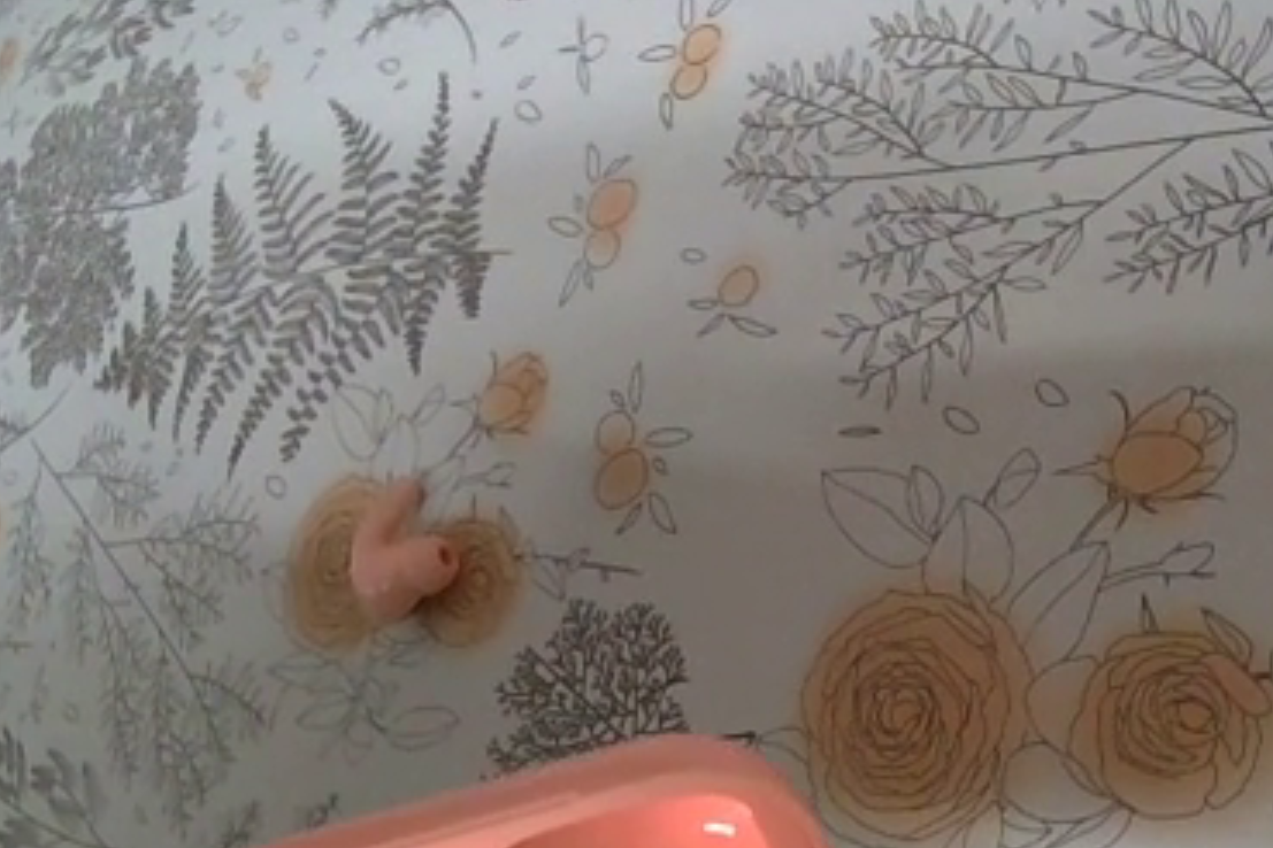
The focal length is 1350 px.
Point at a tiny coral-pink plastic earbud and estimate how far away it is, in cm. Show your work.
Position in the image: (401, 567)
Opposite edges: (354, 574), (430, 534)
Apparent size = √((430 - 354)² + (574 - 534)²) = 86 px
Physical size ≈ 1.7 cm
Depth = focal length · physical size / apparent size = 1350 · 1.7 / 86 = 26.7 cm
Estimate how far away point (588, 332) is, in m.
0.273
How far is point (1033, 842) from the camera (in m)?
0.194
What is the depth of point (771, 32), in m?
0.266
